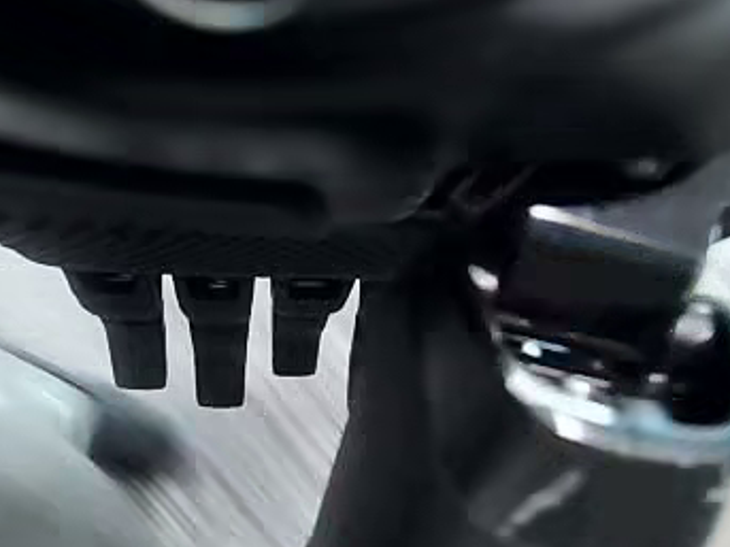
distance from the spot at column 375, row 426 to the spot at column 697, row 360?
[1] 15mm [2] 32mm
[2] 32mm

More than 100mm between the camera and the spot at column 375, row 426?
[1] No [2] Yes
[1] No

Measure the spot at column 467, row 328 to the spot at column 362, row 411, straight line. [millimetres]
18mm

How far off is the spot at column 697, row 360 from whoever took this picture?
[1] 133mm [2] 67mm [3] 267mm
[2] 67mm

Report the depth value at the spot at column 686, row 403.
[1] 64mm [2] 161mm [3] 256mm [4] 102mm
[1] 64mm

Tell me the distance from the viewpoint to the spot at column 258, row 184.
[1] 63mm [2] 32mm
[1] 63mm

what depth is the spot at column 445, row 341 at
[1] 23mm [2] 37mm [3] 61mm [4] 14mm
[3] 61mm

